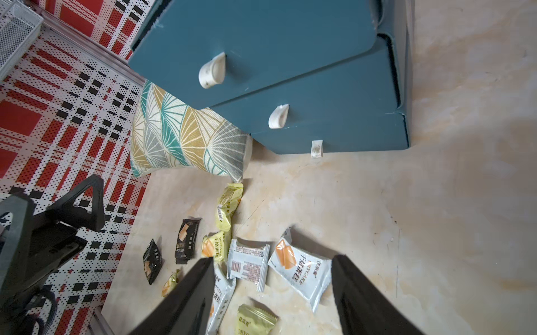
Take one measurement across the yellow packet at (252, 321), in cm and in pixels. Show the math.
Actual size ≈ 4.8 cm
Endpoints: (237, 319), (275, 324)
Size in the image = √((275 − 237)² + (324 − 319)²) = 38 px
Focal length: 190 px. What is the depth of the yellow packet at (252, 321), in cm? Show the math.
Depth = focal length × actual size / size in the image = 190 × 4.8 / 38 = 24.0 cm
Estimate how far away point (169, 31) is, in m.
0.12
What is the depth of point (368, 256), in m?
0.20
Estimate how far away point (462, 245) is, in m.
0.16
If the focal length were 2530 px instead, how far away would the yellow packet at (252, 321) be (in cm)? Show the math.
Depth = focal length × actual size / size in the image = 2530 × 4.8 / 38 = 319.6 cm
